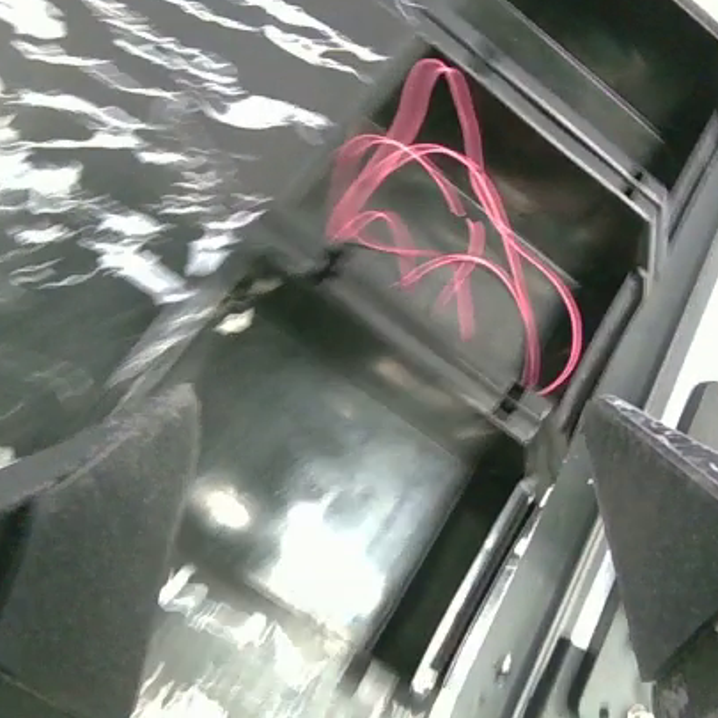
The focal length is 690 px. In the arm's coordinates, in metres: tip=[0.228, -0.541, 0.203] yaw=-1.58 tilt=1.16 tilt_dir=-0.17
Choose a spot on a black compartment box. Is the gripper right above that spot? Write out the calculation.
Black compartment box: pixel (564, 7)
Where the gripper would land: (263, 459)
Error right in the image ≈ 0.155 m
Error up in the image ≈ 0.263 m
Image right, in the arm's axes = (cos(yaw), sin(yaw)) = (cos(-1.58), sin(-1.58)) = (-0.009, -1.000)
Image up, in the arm's axes = (-sin(yaw), cos(yaw)) = (1.000, -0.009)
Move = error right * image right + error up * image up = 0.155 * (-0.009, -1.000) + 0.263 * (1.000, -0.009) = (0.262, -0.157) m
Goal = tip + move = (0.228, -0.541) + (0.262, -0.157) = (0.490, -0.698) m
Length of the move = sqrt(0.262^2 + (-0.157)^2) = 0.305 m
Lined up (within 0.02 m)? 0.305 >= 0.02, so no
